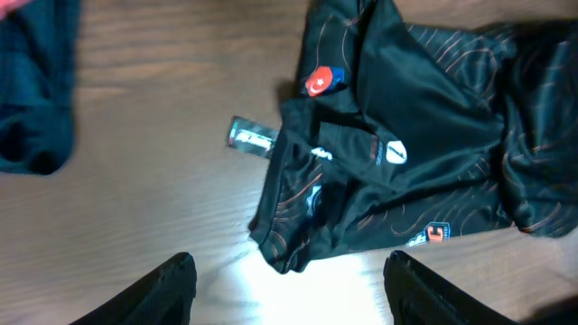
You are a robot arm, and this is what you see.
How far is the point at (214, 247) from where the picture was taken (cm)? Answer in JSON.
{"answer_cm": 30.1}
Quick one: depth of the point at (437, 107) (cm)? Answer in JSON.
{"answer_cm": 29.6}
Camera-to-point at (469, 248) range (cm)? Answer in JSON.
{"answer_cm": 34.1}
